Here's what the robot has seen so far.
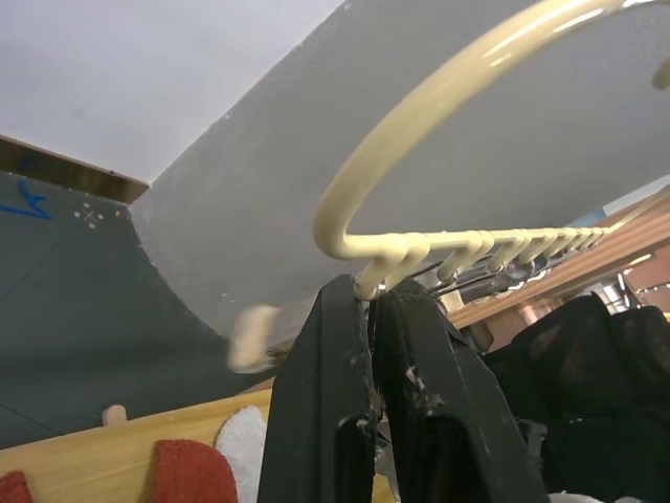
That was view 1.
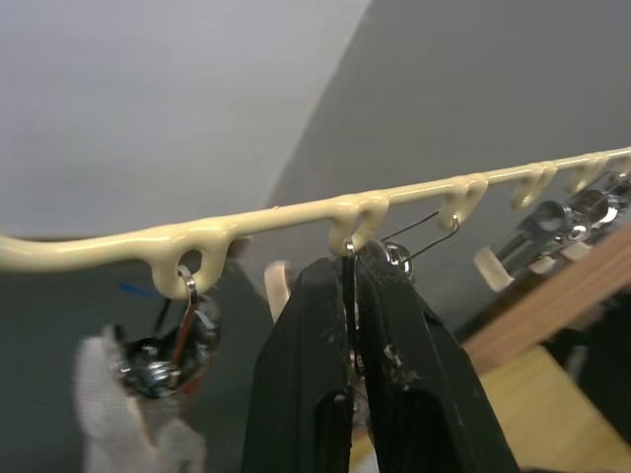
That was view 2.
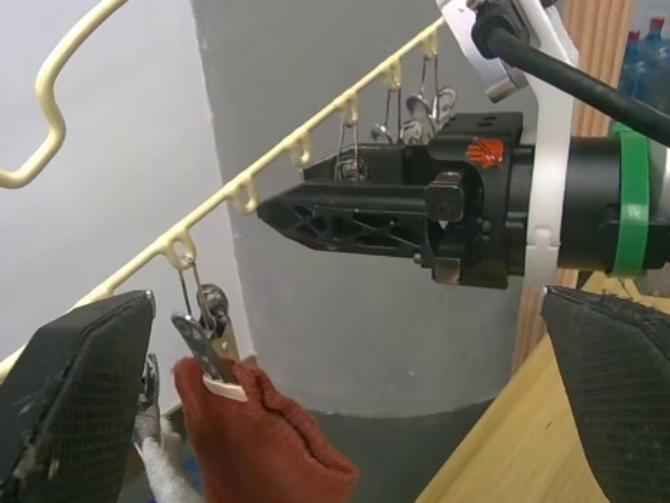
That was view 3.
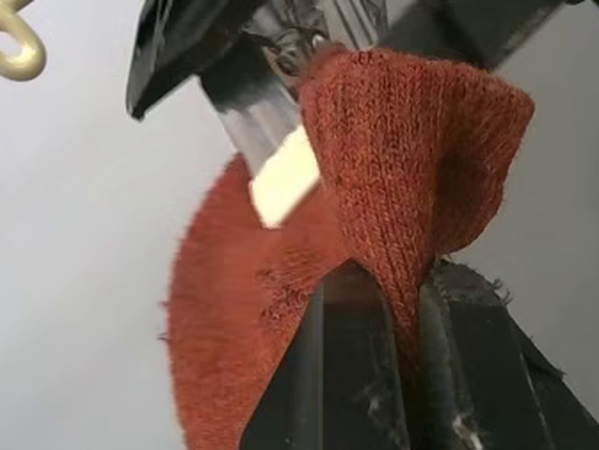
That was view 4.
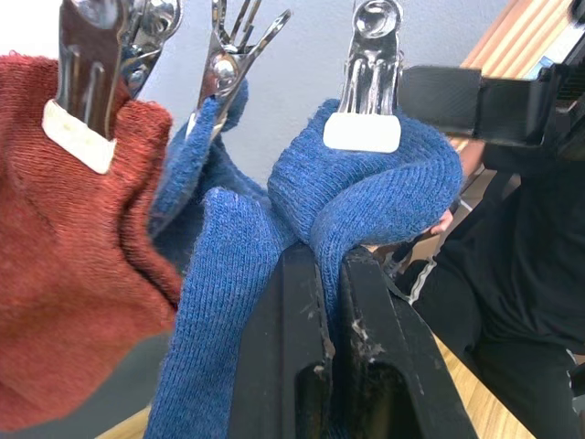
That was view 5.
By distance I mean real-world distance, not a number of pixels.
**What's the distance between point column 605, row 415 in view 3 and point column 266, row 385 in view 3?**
Approx. 121 mm

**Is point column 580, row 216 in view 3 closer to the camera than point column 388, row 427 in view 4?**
No

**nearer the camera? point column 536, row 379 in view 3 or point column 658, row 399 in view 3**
Point column 658, row 399 in view 3

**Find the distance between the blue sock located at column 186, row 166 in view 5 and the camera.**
Approx. 105 mm

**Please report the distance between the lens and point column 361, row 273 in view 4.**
Approx. 85 mm

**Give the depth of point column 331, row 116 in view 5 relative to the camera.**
Approx. 104 mm

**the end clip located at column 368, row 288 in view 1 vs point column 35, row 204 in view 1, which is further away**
Point column 35, row 204 in view 1

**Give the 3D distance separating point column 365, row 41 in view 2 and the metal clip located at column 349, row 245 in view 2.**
Approx. 874 mm

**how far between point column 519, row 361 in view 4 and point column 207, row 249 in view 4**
Approx. 84 mm

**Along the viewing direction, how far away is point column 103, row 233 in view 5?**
Approx. 101 mm

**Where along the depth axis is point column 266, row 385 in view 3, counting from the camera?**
Approx. 187 mm

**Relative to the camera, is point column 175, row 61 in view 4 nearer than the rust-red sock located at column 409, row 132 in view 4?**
No

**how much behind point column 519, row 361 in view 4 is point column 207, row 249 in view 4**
Approx. 73 mm

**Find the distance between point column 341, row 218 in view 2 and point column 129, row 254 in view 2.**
Approx. 49 mm

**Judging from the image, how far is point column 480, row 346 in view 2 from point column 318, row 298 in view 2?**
Approx. 474 mm

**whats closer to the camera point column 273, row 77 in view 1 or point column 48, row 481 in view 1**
Point column 48, row 481 in view 1

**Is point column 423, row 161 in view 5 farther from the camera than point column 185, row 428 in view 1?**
No

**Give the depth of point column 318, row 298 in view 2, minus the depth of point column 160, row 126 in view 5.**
-23 mm

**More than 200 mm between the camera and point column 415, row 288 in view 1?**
No

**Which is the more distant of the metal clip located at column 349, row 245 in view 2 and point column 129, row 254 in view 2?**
The metal clip located at column 349, row 245 in view 2

